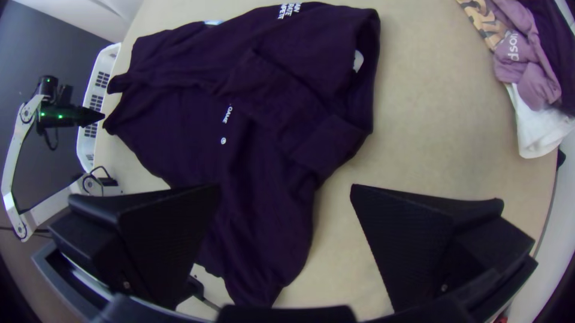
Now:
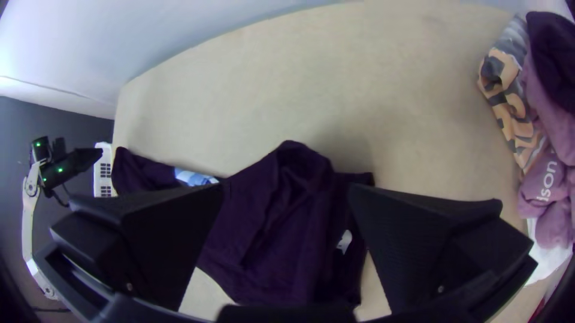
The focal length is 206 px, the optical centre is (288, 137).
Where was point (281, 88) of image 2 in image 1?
out of view
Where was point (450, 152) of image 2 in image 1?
[432, 22]
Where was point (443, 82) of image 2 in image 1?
out of view
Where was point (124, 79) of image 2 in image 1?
out of view
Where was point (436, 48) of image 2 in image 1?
out of view
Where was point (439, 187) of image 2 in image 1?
[427, 39]
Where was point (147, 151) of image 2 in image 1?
[170, 26]
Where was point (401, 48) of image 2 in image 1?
out of view
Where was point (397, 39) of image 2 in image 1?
out of view
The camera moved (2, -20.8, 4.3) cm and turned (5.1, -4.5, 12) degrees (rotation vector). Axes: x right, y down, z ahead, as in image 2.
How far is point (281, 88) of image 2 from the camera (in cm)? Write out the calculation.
In image 1: out of view, so can't triangulate
Depth ≈ 26.1 cm
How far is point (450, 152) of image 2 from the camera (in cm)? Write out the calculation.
In image 1: (432, 22)
Lens distortion: too large to triangulate
Depth ≈ 16.7 cm
